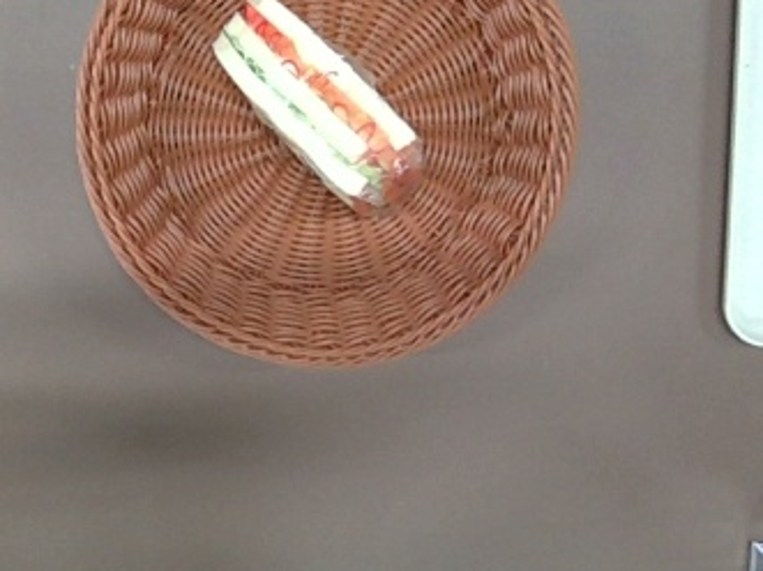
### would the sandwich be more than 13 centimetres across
No.

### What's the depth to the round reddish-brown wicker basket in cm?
About 57.5 centimetres.

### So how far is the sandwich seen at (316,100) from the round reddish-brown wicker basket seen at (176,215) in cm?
About 14.1 centimetres.

